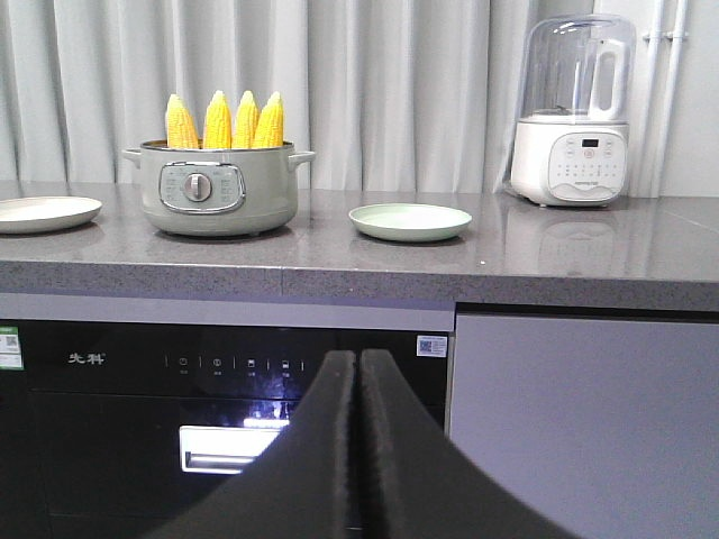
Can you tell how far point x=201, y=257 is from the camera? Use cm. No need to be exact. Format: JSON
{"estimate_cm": 77}
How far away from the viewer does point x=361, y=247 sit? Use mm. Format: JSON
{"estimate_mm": 820}
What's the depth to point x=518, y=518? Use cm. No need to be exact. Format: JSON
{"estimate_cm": 6}
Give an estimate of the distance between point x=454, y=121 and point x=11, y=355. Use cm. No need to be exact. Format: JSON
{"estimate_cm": 97}
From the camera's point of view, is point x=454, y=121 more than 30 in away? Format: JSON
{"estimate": true}
